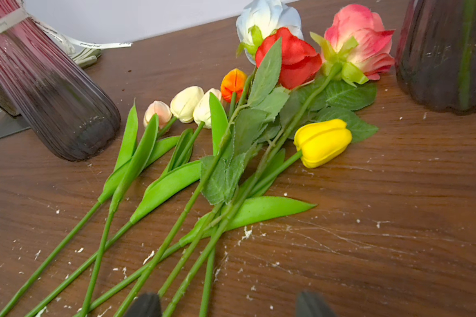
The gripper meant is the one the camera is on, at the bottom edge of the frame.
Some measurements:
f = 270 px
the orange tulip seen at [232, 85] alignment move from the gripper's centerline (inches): 0.7 to the right, 0.4 up
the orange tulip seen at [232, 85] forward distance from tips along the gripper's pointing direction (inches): 9.9
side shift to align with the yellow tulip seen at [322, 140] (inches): 3.3 to the right
